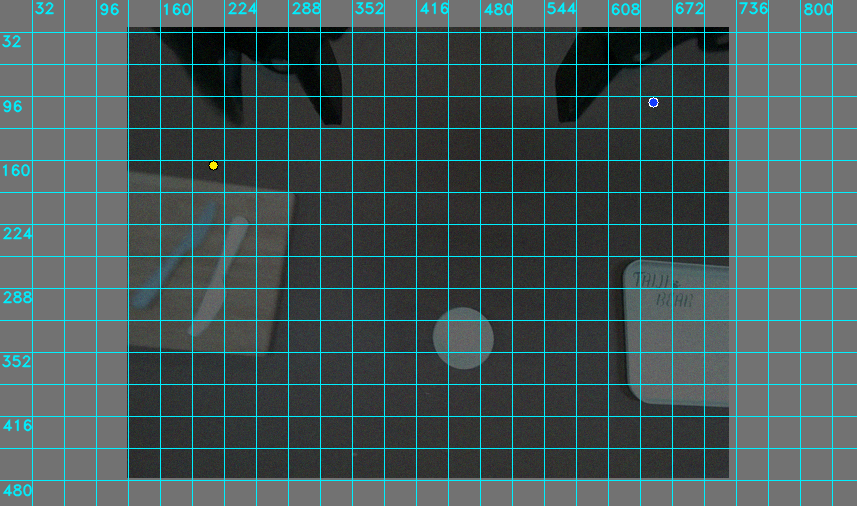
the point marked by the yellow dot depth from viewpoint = 54.7cm
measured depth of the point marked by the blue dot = 65.6cm
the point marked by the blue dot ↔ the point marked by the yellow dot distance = 75.7cm
